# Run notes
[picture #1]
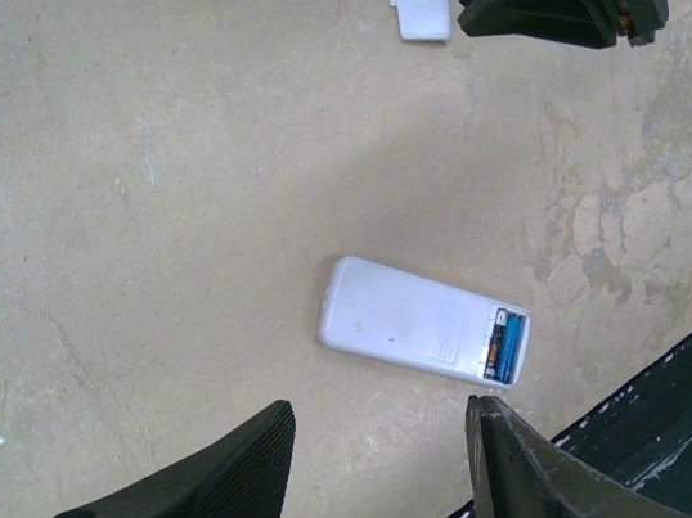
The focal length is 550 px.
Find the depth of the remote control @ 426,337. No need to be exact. The camera is 327 millimetres from the remote control @ 426,337.
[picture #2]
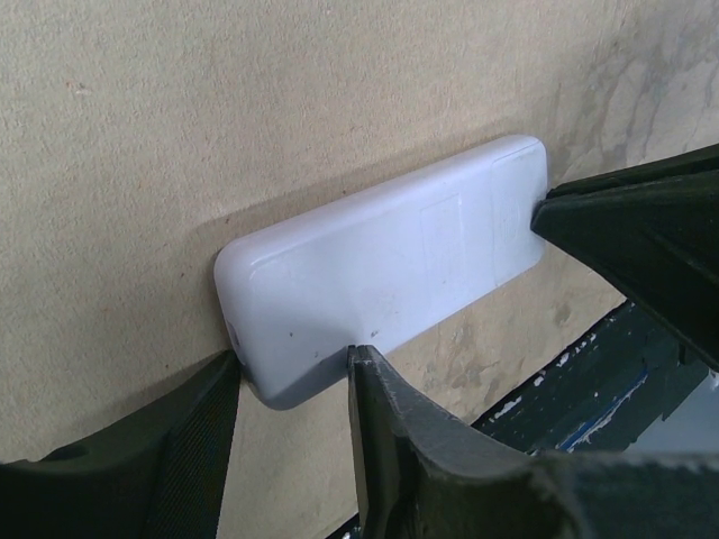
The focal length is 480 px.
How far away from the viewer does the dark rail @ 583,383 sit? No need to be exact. Its depth is about 276 millimetres.
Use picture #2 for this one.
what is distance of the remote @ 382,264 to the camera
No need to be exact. It's 148 millimetres away.
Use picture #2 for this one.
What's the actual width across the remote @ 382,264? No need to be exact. It's about 53 millimetres across.
